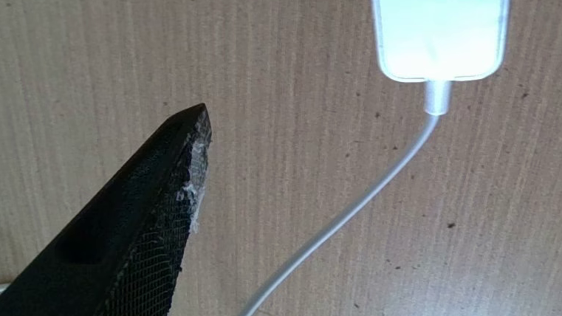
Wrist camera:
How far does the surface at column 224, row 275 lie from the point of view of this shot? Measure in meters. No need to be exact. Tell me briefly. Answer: I'd say 0.21 metres.
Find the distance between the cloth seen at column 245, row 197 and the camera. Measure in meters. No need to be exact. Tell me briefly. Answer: The camera can't see the cloth from here.
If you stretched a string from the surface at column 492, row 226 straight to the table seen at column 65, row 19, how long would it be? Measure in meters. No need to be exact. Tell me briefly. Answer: approx 0.17 metres
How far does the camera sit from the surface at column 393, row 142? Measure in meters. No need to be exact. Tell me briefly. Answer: Close to 0.16 metres.
